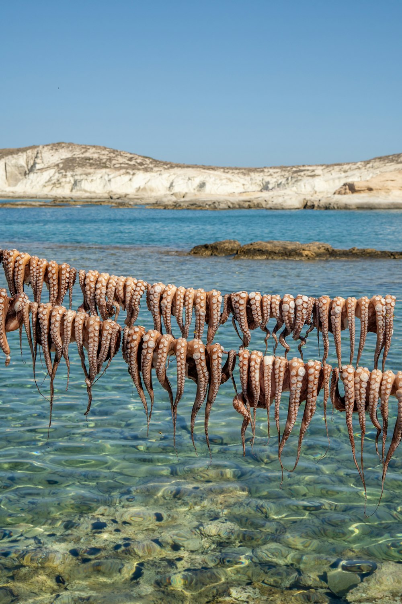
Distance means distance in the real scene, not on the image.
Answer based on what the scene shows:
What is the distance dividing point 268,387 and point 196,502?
9.03 feet

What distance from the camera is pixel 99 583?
4.92 metres

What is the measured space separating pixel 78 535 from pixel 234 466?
2.03 metres

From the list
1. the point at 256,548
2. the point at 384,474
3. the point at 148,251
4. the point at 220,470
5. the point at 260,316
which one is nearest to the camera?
the point at 384,474

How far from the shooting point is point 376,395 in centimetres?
365

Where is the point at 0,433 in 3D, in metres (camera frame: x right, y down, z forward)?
(-2.63, 1.72, 7.50)

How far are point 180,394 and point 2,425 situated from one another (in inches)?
176

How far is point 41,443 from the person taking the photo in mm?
7250

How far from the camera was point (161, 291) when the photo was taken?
4.52 m

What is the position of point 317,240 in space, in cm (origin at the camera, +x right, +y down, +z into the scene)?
(862, -452, 4222)

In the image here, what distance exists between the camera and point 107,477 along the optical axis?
257 inches

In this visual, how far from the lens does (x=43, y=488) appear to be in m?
6.25

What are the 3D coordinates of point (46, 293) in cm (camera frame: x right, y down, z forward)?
(-448, -24, 1658)

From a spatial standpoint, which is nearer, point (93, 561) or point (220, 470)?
point (93, 561)

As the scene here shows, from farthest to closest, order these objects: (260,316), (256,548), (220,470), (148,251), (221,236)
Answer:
(221,236) → (148,251) → (220,470) → (256,548) → (260,316)

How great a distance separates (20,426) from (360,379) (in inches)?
214

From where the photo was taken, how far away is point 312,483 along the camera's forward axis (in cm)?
643

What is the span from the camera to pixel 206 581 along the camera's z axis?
496cm

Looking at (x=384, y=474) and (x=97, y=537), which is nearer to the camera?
(x=384, y=474)

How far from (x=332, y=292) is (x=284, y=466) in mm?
11970

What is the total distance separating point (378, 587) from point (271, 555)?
3.14ft

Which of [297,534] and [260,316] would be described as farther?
[297,534]

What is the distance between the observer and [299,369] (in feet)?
12.3
